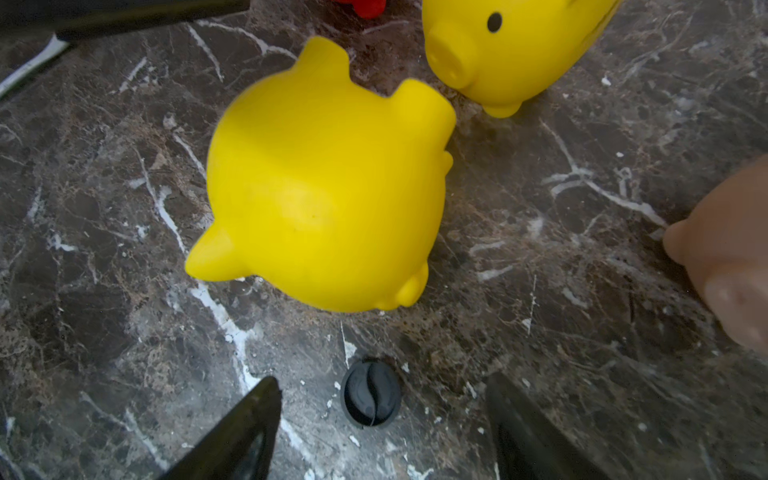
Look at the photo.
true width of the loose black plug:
37 mm
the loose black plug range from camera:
163 mm
